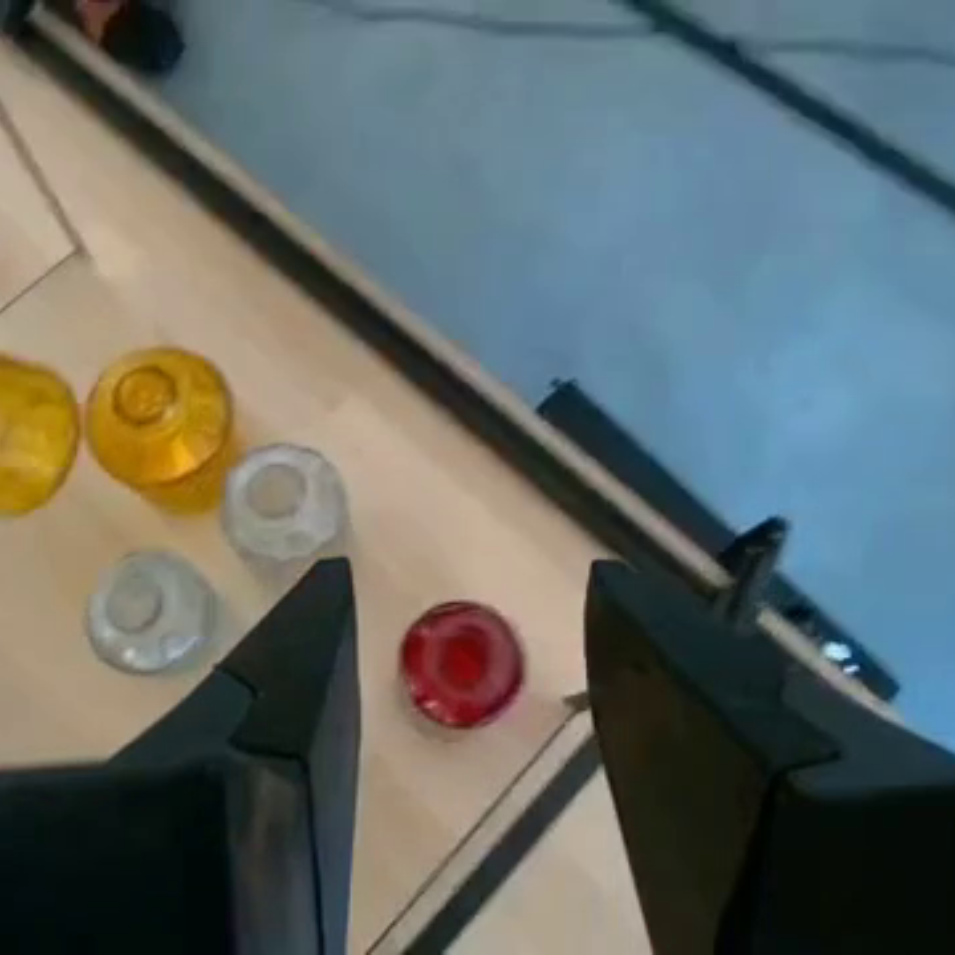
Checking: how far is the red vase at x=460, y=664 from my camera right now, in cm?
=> About 33.7 cm
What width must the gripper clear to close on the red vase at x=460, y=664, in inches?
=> About 1.9 in
